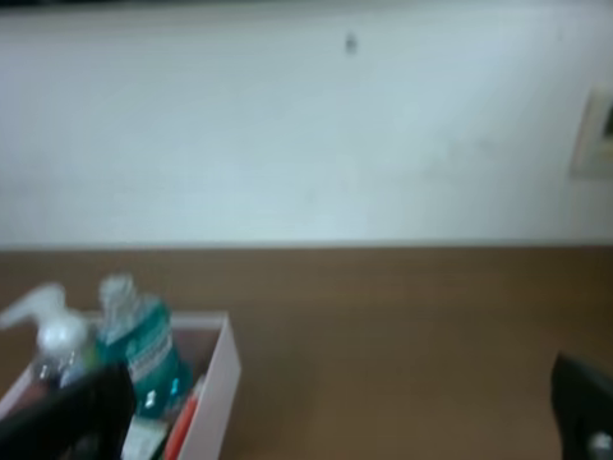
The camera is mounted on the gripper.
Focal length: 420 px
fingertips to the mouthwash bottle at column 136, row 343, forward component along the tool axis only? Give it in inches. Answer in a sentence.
The approach-axis offset between the TCP and the mouthwash bottle at column 136, row 343 is 10.1 inches.
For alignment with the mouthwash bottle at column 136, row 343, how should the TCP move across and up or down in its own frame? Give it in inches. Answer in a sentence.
To center the mouthwash bottle at column 136, row 343 on the tool axis, the gripper moves 7.8 inches left and 8.1 inches down.
